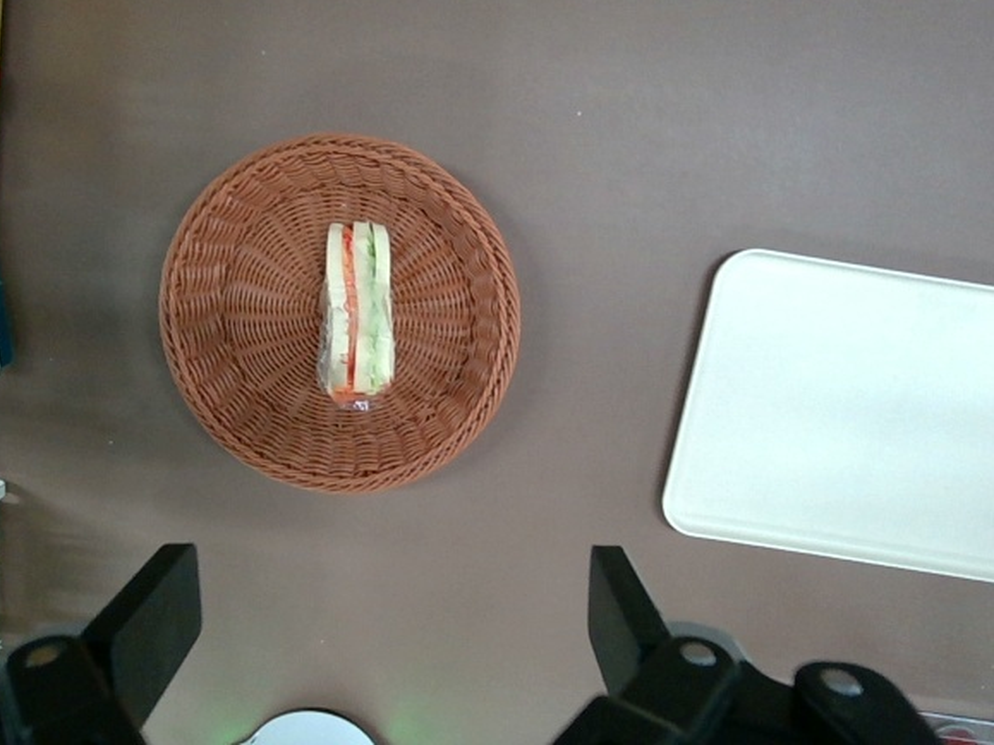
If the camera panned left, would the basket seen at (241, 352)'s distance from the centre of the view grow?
no
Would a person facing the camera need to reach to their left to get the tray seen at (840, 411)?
yes
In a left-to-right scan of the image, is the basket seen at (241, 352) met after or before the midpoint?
before
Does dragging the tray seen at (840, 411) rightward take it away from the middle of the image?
yes
